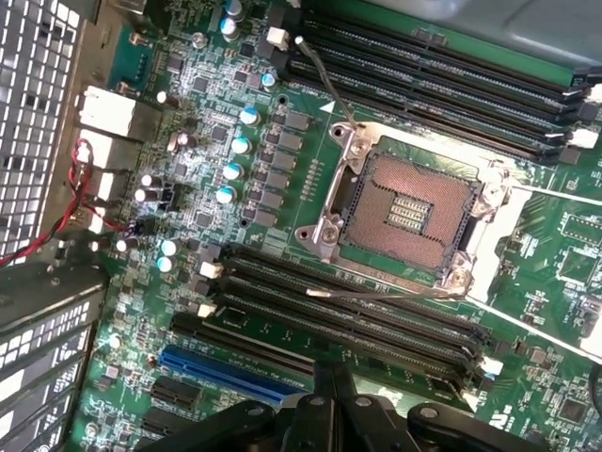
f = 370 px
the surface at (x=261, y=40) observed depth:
0.181 metres
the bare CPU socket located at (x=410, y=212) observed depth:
0.192 metres
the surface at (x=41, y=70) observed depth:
0.144 metres
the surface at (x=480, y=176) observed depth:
0.188 metres
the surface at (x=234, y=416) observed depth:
0.096 metres
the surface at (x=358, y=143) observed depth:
0.184 metres
